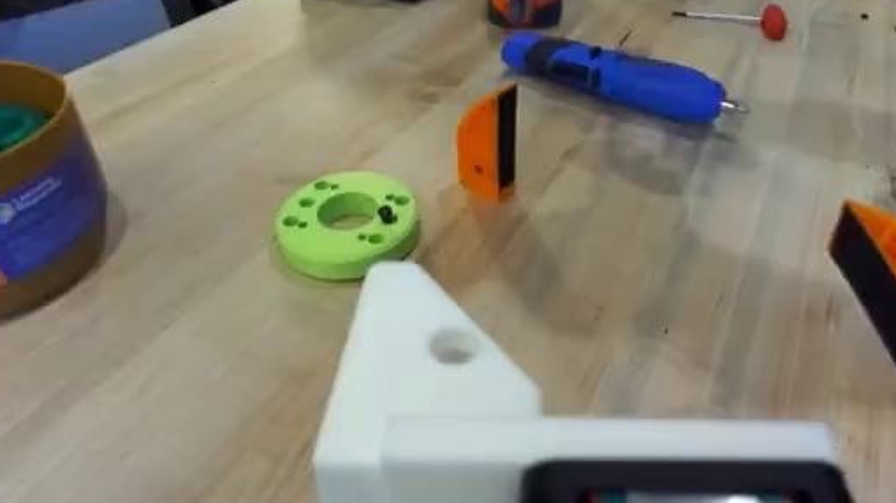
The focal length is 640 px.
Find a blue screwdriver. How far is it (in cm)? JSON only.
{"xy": [653, 87], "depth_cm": 53.3}
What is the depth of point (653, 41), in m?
0.684
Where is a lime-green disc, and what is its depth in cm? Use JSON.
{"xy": [349, 222], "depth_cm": 42.6}
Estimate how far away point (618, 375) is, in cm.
34.2
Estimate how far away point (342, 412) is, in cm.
11.8
